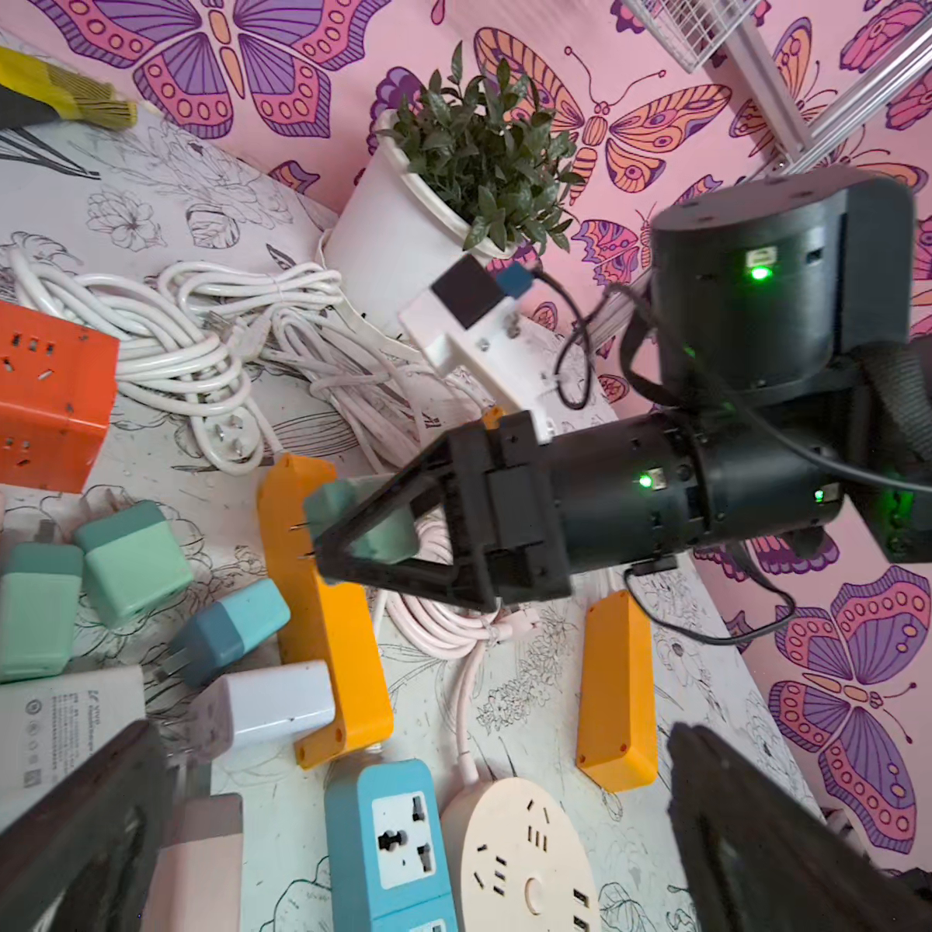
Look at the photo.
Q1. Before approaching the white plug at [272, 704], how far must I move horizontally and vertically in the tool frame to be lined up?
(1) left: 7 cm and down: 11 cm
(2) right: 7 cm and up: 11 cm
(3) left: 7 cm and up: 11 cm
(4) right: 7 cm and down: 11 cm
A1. 1

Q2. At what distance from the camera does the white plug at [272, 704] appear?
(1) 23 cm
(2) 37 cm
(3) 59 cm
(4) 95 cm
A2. 1

